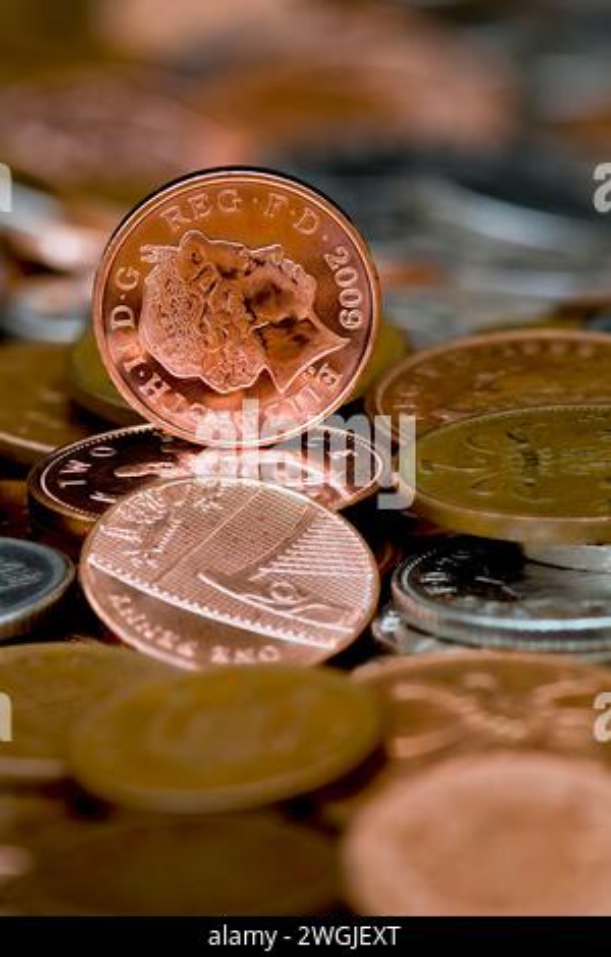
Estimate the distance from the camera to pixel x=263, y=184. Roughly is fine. 21 centimeters.
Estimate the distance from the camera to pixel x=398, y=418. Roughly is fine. 22 centimeters.
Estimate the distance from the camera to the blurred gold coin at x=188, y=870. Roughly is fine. 17 centimeters.
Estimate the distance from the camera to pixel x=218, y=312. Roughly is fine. 21 centimeters.
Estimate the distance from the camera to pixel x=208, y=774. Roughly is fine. 18 centimeters.
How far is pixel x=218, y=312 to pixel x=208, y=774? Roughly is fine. 4 centimeters.
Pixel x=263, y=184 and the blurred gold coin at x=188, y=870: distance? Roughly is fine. 6 centimeters.
